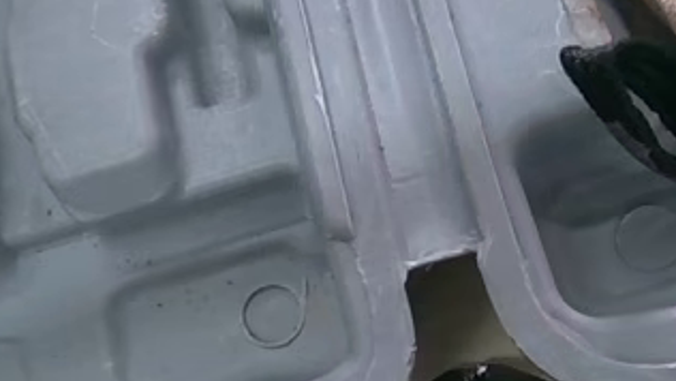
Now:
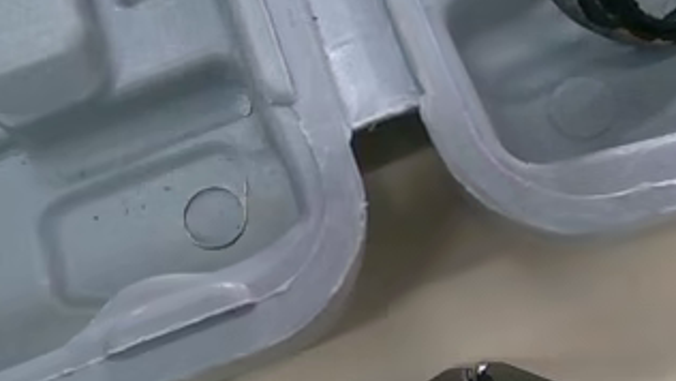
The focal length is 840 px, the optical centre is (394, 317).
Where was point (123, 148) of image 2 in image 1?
[188, 247]
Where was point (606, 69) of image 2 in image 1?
out of view
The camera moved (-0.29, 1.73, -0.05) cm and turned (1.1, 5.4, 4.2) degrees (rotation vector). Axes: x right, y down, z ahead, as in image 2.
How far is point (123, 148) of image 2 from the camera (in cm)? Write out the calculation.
Same point in image 1: (188, 247)
Lens distortion: small
With the camera's turn undone = (188, 247) rotated by (-1.1, -5.4, -4.2) degrees = (98, 280)
Disparity in y = 280 - 148 = 132 px
Pixels from centre = 280 - 317 = -37 px
Depth = (focal length * move down - pixels from centre * move ahead) / disparity = (840 * 1.73 - (-37) * (-0.05)) / 132 = (1453.2 - 1.85) / 132 = 1451.35 / 132 = 11.0 cm
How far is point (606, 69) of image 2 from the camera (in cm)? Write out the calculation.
Same point in image 1: out of view, so can't triangulate
Estimated depth ~ 10.6 cm
